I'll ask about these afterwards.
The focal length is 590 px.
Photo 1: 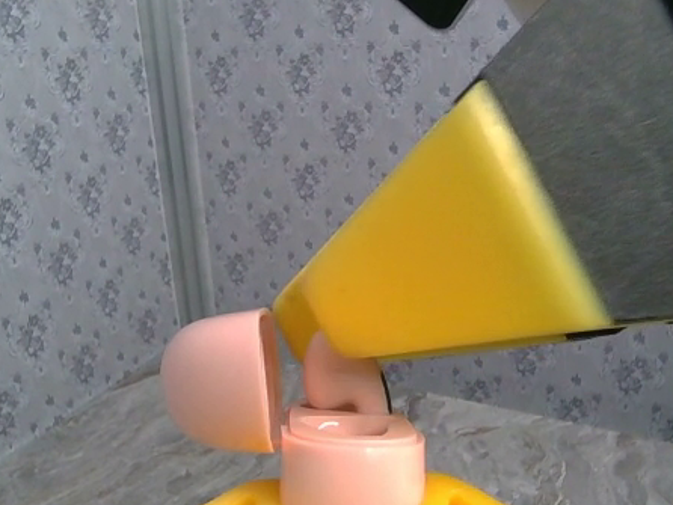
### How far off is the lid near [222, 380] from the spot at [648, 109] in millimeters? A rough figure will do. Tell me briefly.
Around 76 millimeters, point to point.

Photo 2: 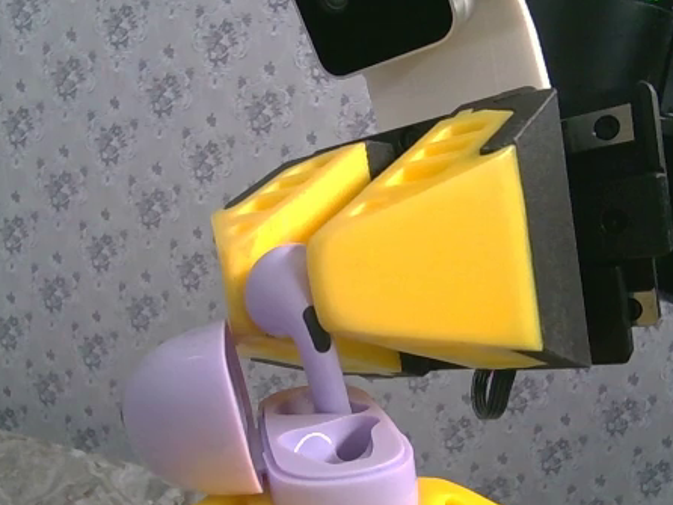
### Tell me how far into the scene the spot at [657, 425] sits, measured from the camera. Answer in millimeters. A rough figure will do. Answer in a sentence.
The spot at [657, 425] sits about 656 millimeters away.

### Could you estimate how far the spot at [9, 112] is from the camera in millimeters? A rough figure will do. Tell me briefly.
Close to 710 millimeters.

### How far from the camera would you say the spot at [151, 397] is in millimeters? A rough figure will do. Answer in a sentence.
I'd estimate 77 millimeters.

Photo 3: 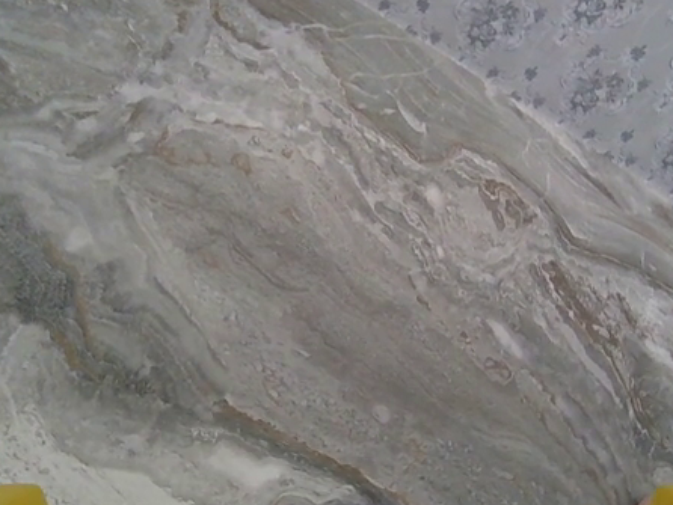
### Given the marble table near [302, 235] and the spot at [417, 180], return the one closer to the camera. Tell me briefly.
The marble table near [302, 235].

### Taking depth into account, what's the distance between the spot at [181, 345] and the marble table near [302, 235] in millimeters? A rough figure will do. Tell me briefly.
Best guess: 103 millimeters.

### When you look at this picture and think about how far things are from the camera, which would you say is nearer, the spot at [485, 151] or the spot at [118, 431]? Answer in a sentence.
The spot at [118, 431] sits closer.

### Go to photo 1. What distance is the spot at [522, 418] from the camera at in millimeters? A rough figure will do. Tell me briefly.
639 millimeters or so.

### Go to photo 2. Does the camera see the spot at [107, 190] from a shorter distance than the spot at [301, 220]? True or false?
false

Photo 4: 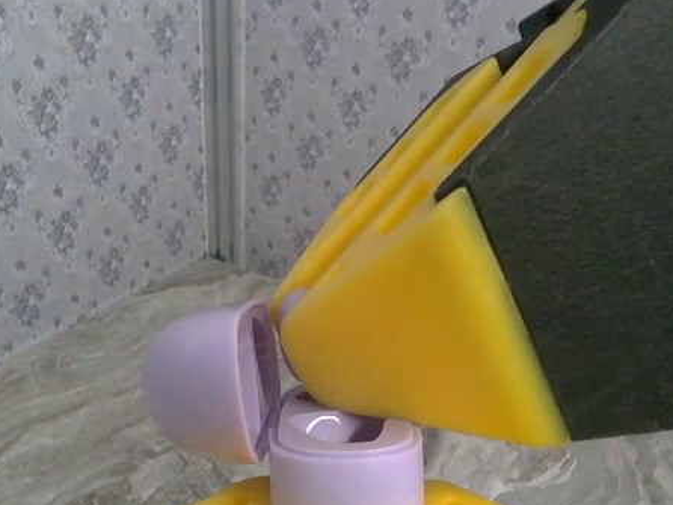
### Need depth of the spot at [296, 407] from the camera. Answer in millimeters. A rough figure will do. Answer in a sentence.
That's 84 millimeters.

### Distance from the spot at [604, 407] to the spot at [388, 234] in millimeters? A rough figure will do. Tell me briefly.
approx 35 millimeters

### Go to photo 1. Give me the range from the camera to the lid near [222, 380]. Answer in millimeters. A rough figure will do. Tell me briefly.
Maybe 99 millimeters.

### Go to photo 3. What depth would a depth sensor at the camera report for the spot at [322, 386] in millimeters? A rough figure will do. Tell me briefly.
About 307 millimeters from the camera.

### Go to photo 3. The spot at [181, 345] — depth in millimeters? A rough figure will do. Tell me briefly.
Roughly 284 millimeters.

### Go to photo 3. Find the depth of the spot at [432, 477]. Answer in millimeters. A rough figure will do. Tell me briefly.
Estimated at 307 millimeters.

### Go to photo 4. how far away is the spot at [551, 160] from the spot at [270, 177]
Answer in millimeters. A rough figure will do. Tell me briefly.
Just about 783 millimeters.

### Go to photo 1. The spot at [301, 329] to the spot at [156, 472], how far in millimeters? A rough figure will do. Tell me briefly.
534 millimeters or so.

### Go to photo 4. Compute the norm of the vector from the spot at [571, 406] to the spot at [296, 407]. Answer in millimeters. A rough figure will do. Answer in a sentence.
That's roughly 37 millimeters.

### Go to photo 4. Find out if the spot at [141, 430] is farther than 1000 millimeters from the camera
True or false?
false

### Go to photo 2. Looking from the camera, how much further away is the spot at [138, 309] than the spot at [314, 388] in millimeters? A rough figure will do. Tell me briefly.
Roughly 633 millimeters farther from the camera.

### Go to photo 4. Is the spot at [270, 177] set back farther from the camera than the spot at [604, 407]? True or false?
true

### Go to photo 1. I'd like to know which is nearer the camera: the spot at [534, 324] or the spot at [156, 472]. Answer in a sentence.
The spot at [534, 324] is in front.

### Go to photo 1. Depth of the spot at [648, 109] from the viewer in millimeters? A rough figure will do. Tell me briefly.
Approximately 81 millimeters.

